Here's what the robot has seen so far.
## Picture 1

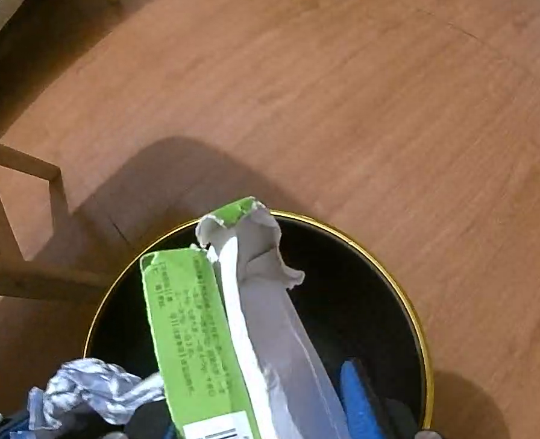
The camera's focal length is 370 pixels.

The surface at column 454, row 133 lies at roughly 548 mm from the camera.
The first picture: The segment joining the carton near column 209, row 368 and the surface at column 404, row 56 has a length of 715 mm.
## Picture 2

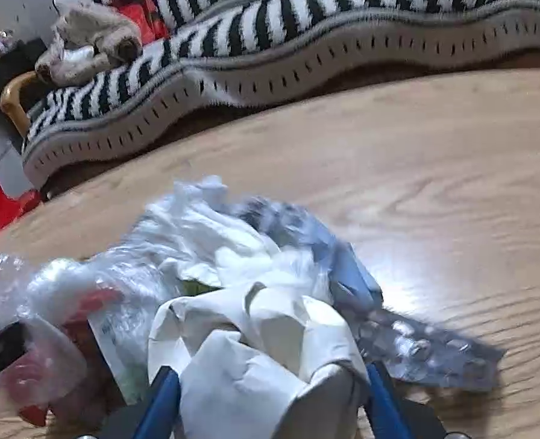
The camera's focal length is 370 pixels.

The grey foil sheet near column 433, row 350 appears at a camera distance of 140 mm.
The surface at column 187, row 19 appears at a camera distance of 1134 mm.
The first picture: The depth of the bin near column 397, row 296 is 211 mm.
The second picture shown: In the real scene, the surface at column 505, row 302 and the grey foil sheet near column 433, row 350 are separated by 65 mm, point to point.
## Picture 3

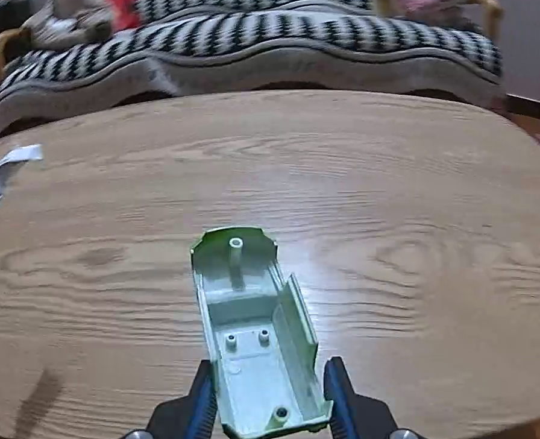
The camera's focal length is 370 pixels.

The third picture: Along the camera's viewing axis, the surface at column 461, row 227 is 305 mm out.
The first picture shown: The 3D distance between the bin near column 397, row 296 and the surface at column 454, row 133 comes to 449 mm.
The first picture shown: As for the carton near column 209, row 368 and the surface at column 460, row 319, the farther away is the surface at column 460, row 319.
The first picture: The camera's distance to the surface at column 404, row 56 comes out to 640 mm.
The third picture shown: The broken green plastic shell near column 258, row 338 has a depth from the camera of 123 mm.
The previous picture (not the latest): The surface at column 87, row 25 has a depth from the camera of 1011 mm.
